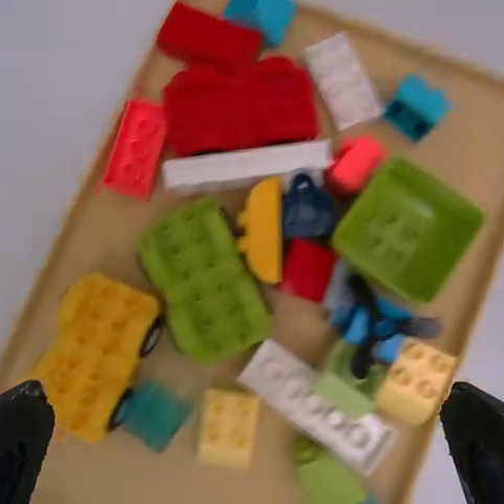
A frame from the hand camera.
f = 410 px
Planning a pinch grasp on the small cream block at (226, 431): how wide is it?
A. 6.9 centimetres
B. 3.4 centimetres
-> B. 3.4 centimetres
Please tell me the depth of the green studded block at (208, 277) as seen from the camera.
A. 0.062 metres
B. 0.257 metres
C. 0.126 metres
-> B. 0.257 metres
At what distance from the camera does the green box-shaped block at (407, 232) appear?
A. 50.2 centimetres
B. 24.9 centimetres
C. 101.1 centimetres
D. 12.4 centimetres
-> B. 24.9 centimetres
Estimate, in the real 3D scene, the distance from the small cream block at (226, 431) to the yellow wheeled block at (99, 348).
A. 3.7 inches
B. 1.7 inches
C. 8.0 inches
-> A. 3.7 inches
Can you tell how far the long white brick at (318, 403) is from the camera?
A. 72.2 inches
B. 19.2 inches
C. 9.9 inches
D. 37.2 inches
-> C. 9.9 inches
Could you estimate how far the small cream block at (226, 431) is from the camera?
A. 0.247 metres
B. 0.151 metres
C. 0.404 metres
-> A. 0.247 metres
